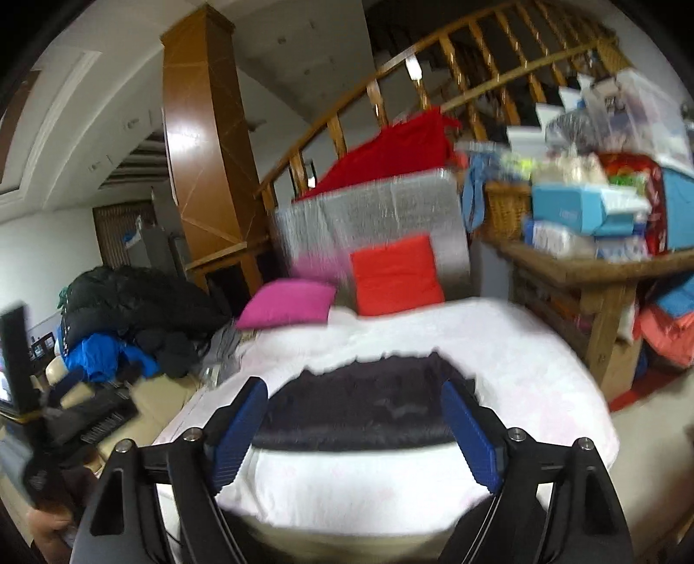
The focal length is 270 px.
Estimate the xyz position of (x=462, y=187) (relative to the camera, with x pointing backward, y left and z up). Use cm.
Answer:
(-92.9, -44.6, 46.9)

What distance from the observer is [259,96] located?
2.593 m

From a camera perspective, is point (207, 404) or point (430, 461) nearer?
point (430, 461)

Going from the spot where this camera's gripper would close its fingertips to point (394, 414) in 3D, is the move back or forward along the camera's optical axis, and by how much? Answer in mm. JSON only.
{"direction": "forward", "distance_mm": 371}

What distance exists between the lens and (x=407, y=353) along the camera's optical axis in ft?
2.718

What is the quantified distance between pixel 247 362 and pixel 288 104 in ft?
12.654

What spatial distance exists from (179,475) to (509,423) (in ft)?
1.894

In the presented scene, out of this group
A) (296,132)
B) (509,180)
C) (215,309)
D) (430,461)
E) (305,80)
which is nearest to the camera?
(430,461)

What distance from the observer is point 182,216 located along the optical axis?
4.029 ft

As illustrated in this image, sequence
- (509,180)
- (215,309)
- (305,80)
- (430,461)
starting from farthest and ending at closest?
(305,80) > (215,309) > (509,180) > (430,461)

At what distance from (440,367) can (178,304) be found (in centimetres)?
95.0

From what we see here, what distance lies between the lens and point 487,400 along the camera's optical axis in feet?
1.745

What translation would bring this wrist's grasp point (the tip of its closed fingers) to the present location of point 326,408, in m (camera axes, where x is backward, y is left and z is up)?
(-0.437, 0.058, -0.200)

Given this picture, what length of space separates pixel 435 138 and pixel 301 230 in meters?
0.864

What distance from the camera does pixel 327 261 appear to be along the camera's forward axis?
1.425 meters

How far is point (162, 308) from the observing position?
0.807m

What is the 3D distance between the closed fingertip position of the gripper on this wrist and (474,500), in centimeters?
42.5

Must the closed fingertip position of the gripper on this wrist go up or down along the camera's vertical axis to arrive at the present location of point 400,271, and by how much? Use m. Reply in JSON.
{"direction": "up", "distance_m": 0.190}

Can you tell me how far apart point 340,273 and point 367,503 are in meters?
1.180

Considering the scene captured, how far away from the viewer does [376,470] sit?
0.446m

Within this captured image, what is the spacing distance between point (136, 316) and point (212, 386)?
0.401m

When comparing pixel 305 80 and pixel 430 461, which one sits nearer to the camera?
pixel 430 461

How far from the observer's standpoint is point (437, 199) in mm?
1186

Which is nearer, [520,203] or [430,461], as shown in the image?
[430,461]

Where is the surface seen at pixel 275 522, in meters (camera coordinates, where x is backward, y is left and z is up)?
(-0.386, 0.153, -0.440)

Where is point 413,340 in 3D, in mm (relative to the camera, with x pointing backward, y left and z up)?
(-889, -212, -126)

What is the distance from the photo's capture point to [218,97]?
3.350ft
